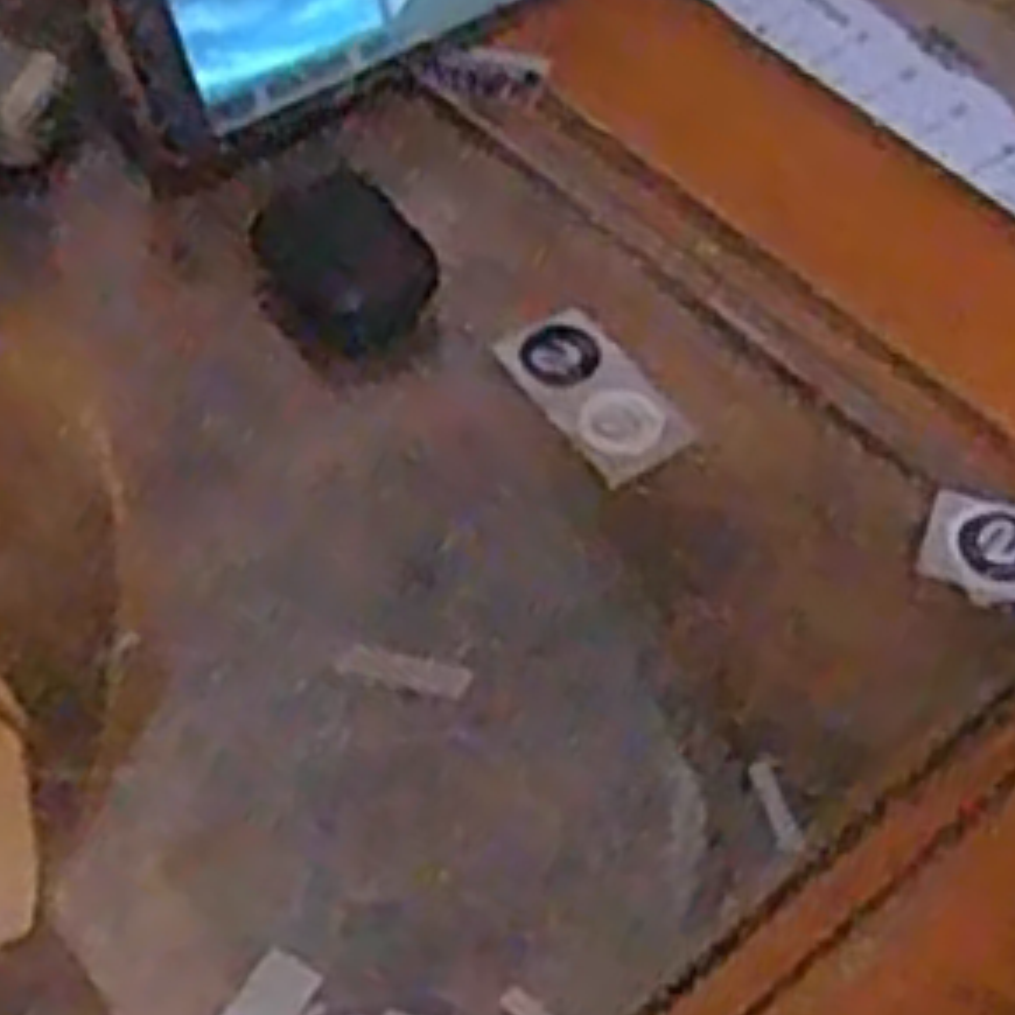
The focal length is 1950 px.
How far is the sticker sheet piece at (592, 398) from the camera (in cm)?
59.6
